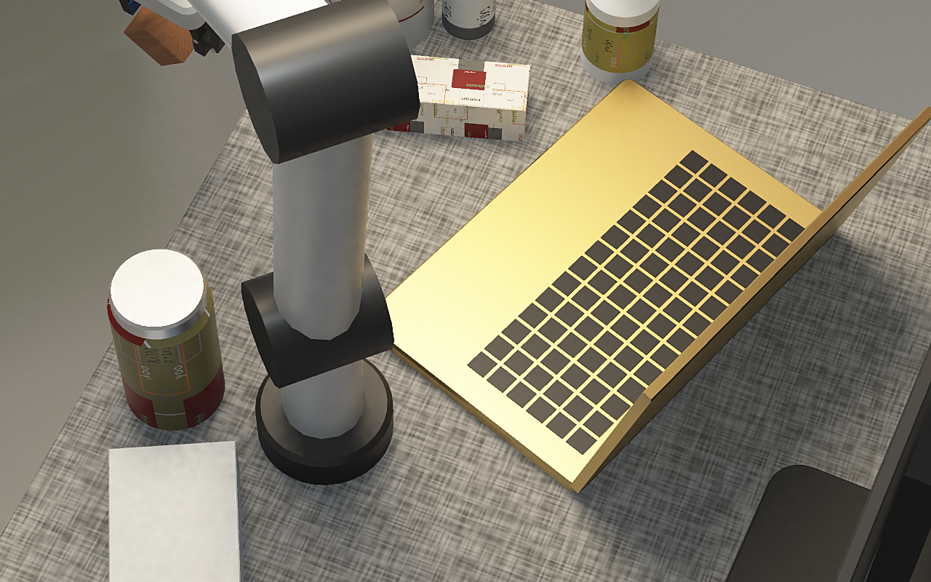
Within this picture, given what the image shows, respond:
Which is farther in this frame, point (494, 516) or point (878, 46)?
point (878, 46)

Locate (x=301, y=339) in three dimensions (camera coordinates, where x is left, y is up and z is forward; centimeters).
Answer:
(10.7, -3.2, 150.7)

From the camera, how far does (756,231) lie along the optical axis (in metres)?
1.755

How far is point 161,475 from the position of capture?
5.251 feet

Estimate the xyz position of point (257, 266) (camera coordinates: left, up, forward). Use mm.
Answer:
(157, 18, 1748)

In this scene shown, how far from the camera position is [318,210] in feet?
4.398

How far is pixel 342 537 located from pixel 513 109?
37.0 centimetres

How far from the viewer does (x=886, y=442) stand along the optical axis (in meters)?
1.672

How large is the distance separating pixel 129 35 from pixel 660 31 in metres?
1.224

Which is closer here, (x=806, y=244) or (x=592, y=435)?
(x=806, y=244)

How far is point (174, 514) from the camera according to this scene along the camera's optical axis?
1584 millimetres

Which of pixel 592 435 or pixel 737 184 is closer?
pixel 592 435

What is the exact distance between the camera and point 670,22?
2.883 m

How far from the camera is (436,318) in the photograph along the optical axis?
1711 millimetres

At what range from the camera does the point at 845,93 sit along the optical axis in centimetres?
282.5

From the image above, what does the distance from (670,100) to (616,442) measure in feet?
1.301

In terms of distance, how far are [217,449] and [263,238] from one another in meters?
0.213

